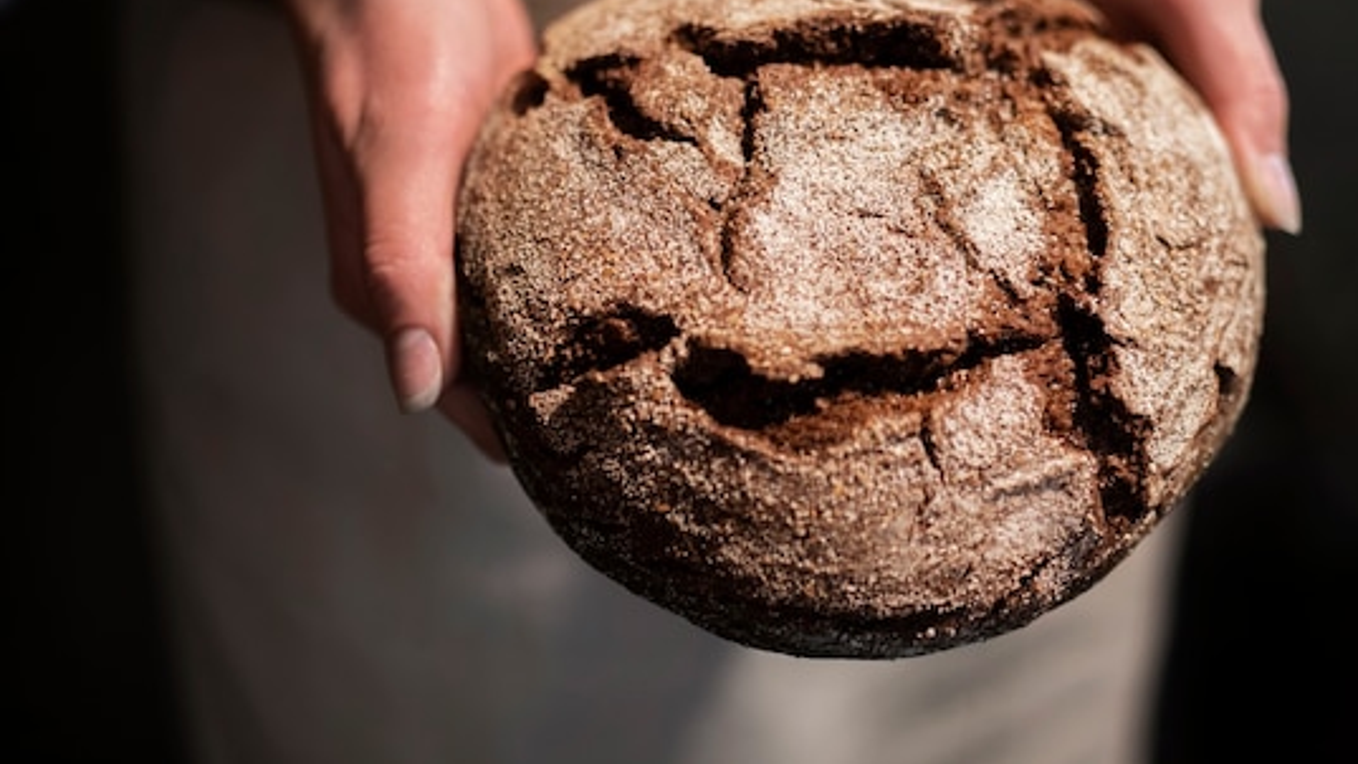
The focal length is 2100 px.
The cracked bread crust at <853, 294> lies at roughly 21.2 inches from the camera.
